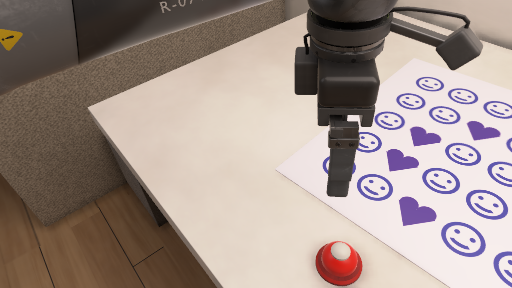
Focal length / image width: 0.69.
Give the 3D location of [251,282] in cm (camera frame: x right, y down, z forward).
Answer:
(-0.8, 23.8, 61.2)

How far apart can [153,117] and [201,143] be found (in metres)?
0.187

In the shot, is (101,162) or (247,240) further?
(101,162)

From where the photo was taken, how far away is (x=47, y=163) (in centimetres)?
147.2

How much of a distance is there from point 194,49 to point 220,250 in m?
1.182

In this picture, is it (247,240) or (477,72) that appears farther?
(477,72)

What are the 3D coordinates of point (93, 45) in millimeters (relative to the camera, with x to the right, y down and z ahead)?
(-88, -53, 193)

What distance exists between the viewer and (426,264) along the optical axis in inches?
23.97

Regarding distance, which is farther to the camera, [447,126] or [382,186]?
[447,126]

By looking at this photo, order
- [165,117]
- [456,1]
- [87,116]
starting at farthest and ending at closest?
[87,116] > [456,1] > [165,117]

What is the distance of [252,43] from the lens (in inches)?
48.94

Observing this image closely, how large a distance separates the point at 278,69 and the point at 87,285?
1.116 metres

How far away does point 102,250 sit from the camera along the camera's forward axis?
1.512 m

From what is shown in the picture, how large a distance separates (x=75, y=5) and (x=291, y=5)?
177.1cm

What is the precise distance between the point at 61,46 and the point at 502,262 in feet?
2.329

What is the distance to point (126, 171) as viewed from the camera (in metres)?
1.552

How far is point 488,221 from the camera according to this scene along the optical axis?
0.660 m

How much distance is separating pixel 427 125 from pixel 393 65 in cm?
28.4

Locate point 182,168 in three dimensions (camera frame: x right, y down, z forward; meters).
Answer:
(-0.170, 0.057, 0.824)

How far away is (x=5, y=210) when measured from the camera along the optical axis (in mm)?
1715

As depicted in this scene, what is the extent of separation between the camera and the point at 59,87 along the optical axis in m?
1.348

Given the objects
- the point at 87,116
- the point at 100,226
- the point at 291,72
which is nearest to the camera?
the point at 291,72

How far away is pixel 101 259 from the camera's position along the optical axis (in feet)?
4.860
